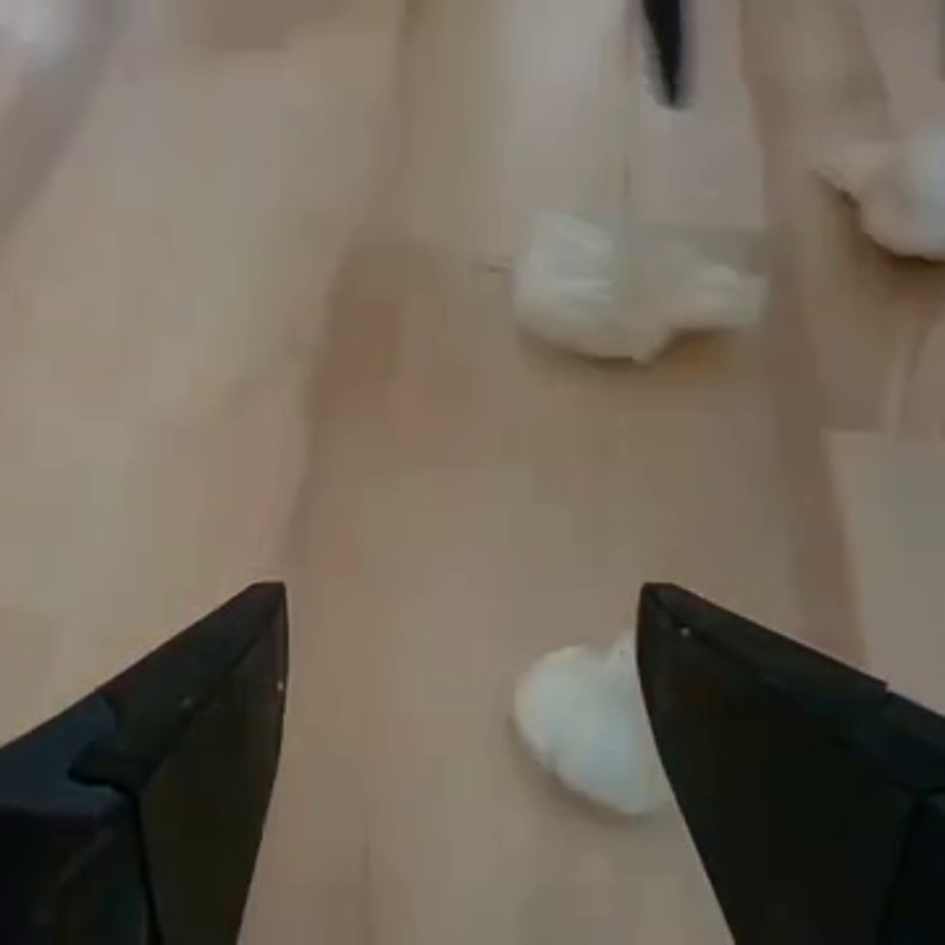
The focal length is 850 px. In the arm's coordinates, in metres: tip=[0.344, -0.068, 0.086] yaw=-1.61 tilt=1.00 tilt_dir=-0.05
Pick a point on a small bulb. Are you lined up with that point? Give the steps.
Small bulb: at (591, 728)
Spot straight below the gripper: (437, 826)
Error right in the picture ~ 0.035 m
Error up in the picture ~ 0.021 m
Picture right, in the arm's axes = (cos(yaw), sin(yaw)) = (cos(-1.61), sin(-1.61)) = (-0.039, -0.999)
Picture up, in the arm's axes = (-sin(yaw), cos(yaw)) = (0.999, -0.039)
Move = error right * picture right + error up * picture up = 0.035 * (-0.039, -0.999) + 0.021 * (0.999, -0.039) = (0.020, -0.036) m
Target = tip + move = (0.344, -0.068) + (0.020, -0.036) = (0.364, -0.104) m
Length of the move = sqrt(0.020**2 + (-0.036)**2) = 0.041 m
Lined up (within 0.02 m)? 0.041 >= 0.02, so no
